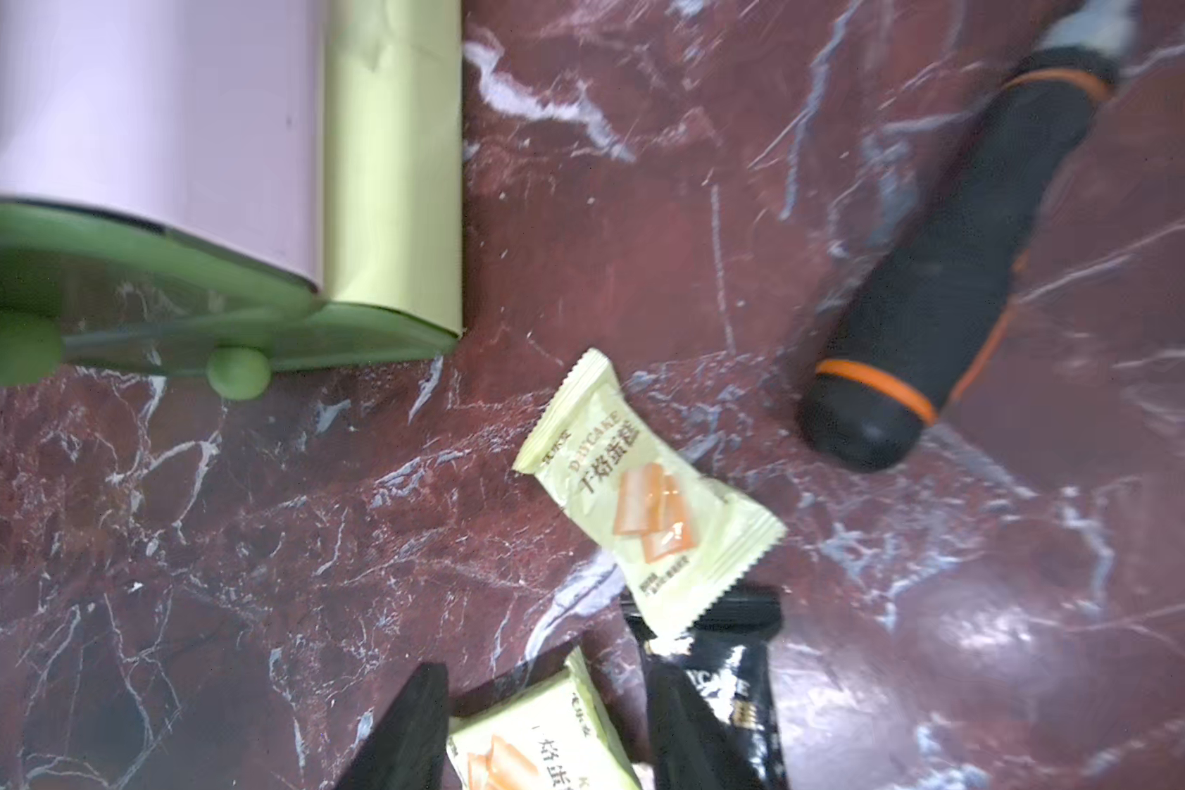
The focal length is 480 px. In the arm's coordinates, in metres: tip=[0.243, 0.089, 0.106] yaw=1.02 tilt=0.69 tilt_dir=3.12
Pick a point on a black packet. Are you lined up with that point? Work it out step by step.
Black packet: pixel (718, 649)
Spot straight below the gripper: (632, 597)
Gap right in the image ≈ 0.029 m
Gap up in the image ≈ -0.014 m
Image right, in the arm's axes = (cos(yaw), sin(yaw)) = (cos(1.02), sin(1.02)) = (0.523, 0.852)
Image up, in the arm's axes = (-sin(yaw), cos(yaw)) = (-0.852, 0.523)
Move = gap right · image right + gap up · image up = 0.029 · (0.523, 0.852) + (-0.014) · (-0.852, 0.523) = (0.027, 0.017) m
New position = tip + move = (0.243, 0.089) + (0.027, 0.017) = (0.270, 0.106) m
Length of the move = √(0.027² + 0.017²) = 0.032 m
Lined up (within 0.02 m)? 0.032 ≥ 0.02, so no
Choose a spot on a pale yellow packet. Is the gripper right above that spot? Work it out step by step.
Pale yellow packet: pixel (685, 532)
Spot straight below the gripper: (632, 597)
Gap right in the image ≈ 0.019 m
Gap up in the image ≈ 0.022 m
Image right, in the arm's axes = (cos(yaw), sin(yaw)) = (cos(1.02), sin(1.02)) = (0.523, 0.852)
Image up, in the arm's axes = (-sin(yaw), cos(yaw)) = (-0.852, 0.523)
Move = gap right · image right + gap up · image up = 0.019 · (0.523, 0.852) + 0.022 · (-0.852, 0.523) = (-0.009, 0.028) m
New position = tip + move = (0.243, 0.089) + (-0.009, 0.028) = (0.234, 0.117) m
Length of the move = √((-0.009)² + 0.028²) = 0.029 m
Lined up (within 0.02 m)? 0.029 ≥ 0.02, so no
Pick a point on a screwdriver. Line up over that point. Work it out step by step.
Screwdriver: pixel (915, 339)
Spot straight below the gripper: (632, 597)
Gap right in the image ≈ 0.082 m
Gap up in the image ≈ 0.074 m
Image right, in the arm's axes = (cos(yaw), sin(yaw)) = (cos(1.02), sin(1.02)) = (0.523, 0.852)
Image up, in the arm's axes = (-sin(yaw), cos(yaw)) = (-0.852, 0.523)
Move = gap right · image right + gap up · image up = 0.082 · (0.523, 0.852) + 0.074 · (-0.852, 0.523) = (-0.020, 0.109) m
New position = tip + move = (0.243, 0.089) + (-0.020, 0.109) = (0.223, 0.198) m
Length of the move = √((-0.020)² + 0.109²) = 0.111 m
Lined up to begin with (within 0.02 m)? 0.111 ≥ 0.02, so no
